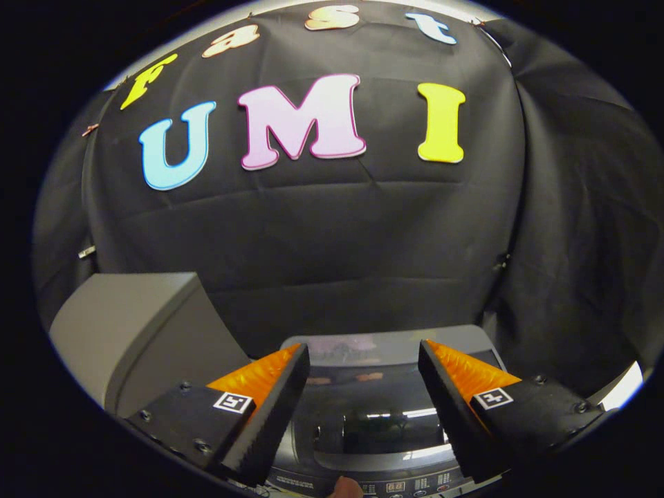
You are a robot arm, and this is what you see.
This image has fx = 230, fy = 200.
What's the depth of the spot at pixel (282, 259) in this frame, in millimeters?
approx. 698 millimeters
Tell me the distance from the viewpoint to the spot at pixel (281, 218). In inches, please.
approx. 25.3 inches
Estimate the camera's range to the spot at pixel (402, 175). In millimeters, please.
approx. 577 millimeters
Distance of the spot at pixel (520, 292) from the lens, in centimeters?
approx. 61.8 centimeters
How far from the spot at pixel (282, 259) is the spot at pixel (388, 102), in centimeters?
approx. 61.5 centimeters
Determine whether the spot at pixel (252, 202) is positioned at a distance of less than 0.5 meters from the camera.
no
